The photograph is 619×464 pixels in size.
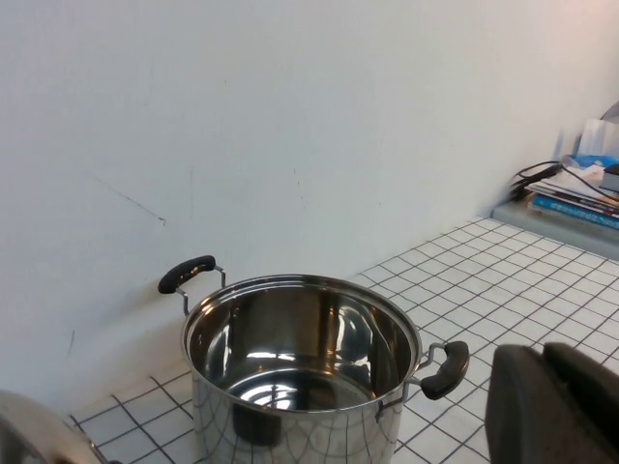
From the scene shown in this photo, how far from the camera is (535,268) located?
1.091 metres

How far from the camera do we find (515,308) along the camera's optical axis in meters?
0.938

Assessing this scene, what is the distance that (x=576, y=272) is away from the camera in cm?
109.0

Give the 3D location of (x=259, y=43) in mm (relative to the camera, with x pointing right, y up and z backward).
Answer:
(-51, 218, -650)

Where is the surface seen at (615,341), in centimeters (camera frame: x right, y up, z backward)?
(45.8, -15.1, -87.0)

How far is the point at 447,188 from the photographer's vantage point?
1.111 metres

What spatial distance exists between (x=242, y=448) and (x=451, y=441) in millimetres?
267

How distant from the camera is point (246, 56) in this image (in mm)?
642

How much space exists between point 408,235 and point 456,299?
0.546ft

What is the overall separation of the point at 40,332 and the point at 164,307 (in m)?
0.146

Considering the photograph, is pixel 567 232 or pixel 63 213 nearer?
pixel 63 213

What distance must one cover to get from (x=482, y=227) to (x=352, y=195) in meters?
0.485

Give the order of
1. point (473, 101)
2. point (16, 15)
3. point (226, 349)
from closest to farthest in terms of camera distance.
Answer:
point (16, 15), point (226, 349), point (473, 101)

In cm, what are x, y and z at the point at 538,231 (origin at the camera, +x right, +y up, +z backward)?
(49.9, 1.8, -126.3)

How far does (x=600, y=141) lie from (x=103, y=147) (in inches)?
54.06

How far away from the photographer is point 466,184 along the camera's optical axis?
116.0 centimetres

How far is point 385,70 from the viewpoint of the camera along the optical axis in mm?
836

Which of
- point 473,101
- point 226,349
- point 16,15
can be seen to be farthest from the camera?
point 473,101

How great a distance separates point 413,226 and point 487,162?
0.248 m

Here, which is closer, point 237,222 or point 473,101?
point 237,222

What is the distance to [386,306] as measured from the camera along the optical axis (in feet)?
2.045

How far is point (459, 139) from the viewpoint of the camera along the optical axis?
1.073m

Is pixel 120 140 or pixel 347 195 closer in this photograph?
pixel 120 140
